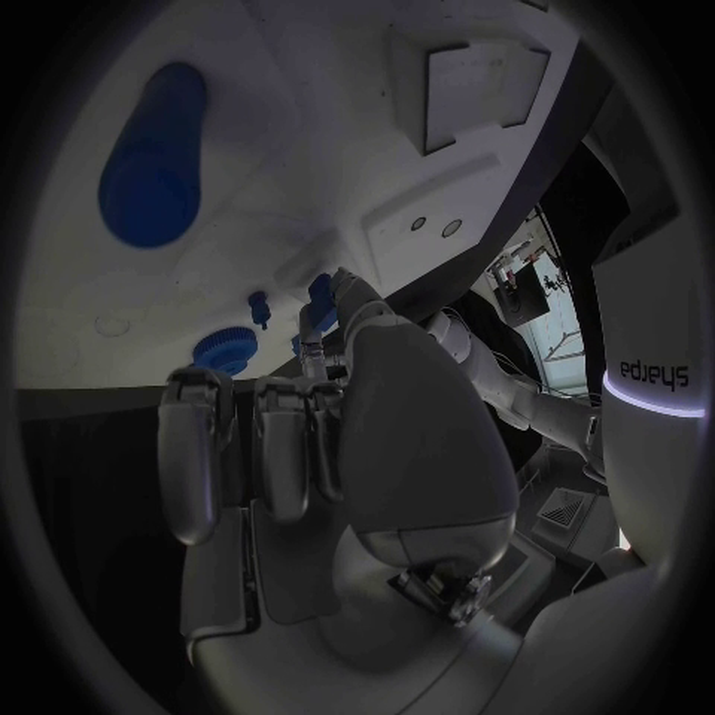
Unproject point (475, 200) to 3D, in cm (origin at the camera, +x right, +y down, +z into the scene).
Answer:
(10.9, -11.2, 13.7)

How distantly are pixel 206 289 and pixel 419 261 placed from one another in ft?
0.671

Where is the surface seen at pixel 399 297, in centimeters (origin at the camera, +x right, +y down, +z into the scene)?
(7.6, -7.8, 31.2)

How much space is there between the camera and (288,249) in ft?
0.369

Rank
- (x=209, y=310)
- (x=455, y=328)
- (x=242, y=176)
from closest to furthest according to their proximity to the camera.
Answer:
(x=242, y=176)
(x=209, y=310)
(x=455, y=328)

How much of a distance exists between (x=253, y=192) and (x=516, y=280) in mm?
1633

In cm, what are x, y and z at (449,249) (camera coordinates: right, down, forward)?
(11.5, -10.4, 21.1)

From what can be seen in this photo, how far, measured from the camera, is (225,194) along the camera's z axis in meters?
0.061

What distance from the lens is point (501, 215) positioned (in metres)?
0.191

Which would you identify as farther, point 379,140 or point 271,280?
point 271,280

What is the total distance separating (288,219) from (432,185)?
0.095 m

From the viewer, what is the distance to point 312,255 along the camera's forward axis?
0.396 feet

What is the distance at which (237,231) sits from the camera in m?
0.081

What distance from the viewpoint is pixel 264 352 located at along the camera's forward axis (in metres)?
0.237

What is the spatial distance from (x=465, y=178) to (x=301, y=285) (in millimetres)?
137

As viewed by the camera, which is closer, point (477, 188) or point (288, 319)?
point (477, 188)

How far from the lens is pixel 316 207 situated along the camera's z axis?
3.74 inches

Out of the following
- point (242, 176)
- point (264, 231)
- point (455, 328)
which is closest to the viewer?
point (242, 176)

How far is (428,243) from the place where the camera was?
175 mm

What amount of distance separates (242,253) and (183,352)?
10.1cm

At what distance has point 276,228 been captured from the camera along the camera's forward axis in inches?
3.70

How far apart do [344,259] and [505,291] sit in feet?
5.181

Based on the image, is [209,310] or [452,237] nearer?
[209,310]
